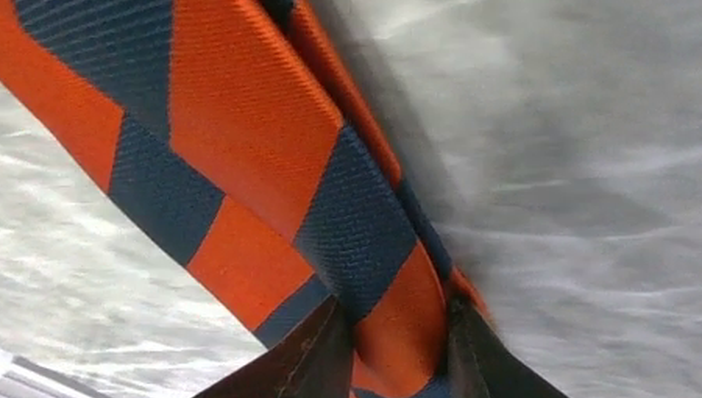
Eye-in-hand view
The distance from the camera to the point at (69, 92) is 4.1 in.
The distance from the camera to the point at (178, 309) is 7.2 in.
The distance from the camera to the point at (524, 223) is 4.7 in.
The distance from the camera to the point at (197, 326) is 7.5 in.
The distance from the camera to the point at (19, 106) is 5.0 in.
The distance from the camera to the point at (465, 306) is 5.1 in.
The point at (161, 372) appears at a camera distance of 8.9 in.
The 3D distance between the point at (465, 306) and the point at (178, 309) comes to 3.4 in.
